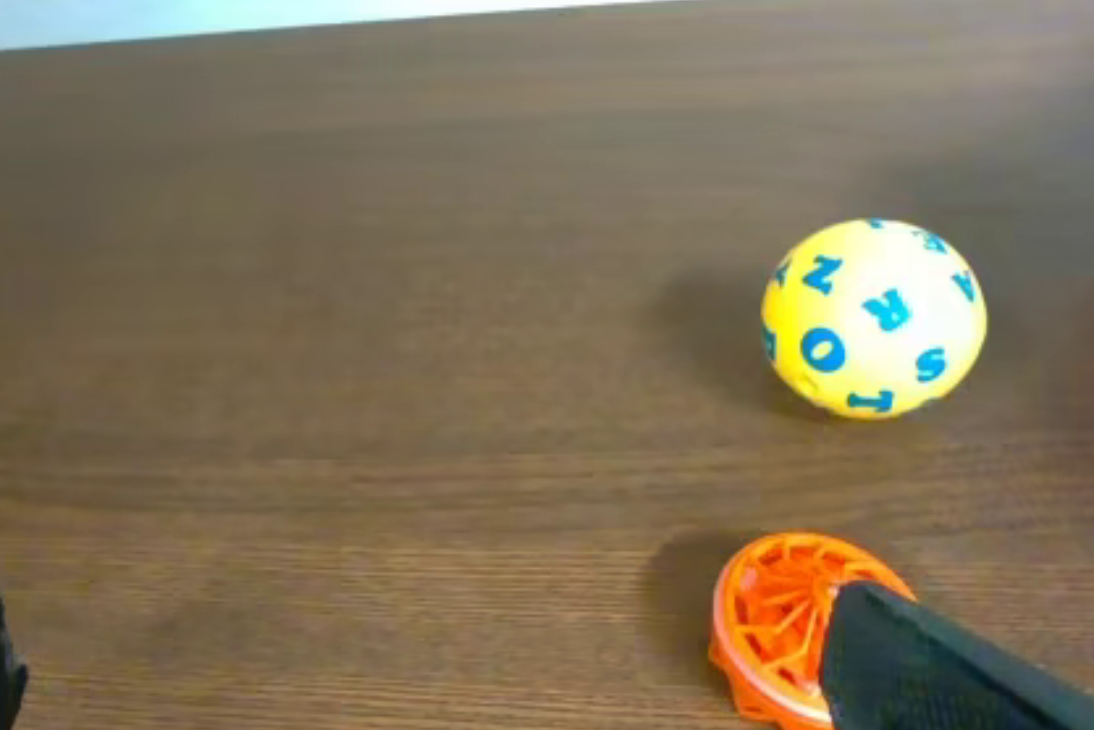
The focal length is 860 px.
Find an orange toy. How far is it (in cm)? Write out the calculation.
Location: (788, 568)
Edge pixels: (747, 715), (839, 541)
Size in pixels = sqrt((839 - 747)^2 + (715 - 541)^2) = 197 px
Physical size: about 5.2 cm
Distance from the camera = focal length * physical size / size in pixels = 860 * 5.2 / 197 = 22.7 cm
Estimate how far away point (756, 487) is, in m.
0.275
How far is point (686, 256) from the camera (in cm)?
36.7
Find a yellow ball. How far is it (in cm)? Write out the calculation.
Location: (872, 298)
Edge pixels: (874, 219), (874, 418)
Size in pixels = 418 - 219 = 199 px
Physical size: about 6.3 cm
Distance from the camera = focal length * physical size / size in pixels = 860 * 6.3 / 199 = 27.2 cm
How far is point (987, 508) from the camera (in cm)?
26.0
